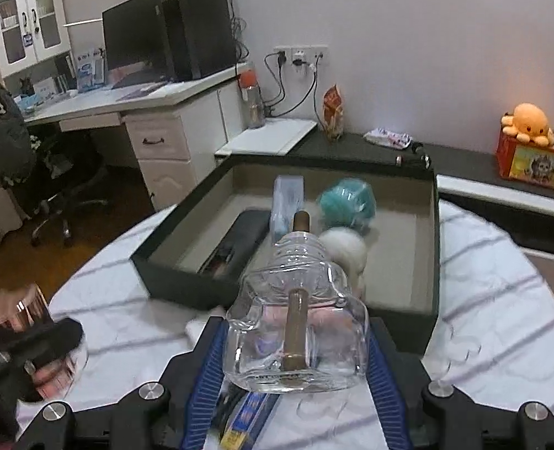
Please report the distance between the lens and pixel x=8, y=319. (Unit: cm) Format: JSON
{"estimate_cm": 11.8}
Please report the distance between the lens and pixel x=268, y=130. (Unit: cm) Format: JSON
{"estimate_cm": 145.7}
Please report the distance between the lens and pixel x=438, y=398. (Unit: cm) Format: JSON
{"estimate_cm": 6.8}
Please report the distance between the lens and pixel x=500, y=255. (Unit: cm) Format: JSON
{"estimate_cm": 31.7}
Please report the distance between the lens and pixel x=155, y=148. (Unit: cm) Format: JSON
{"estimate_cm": 125.7}
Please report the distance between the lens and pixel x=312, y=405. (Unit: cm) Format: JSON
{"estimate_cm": 22.7}
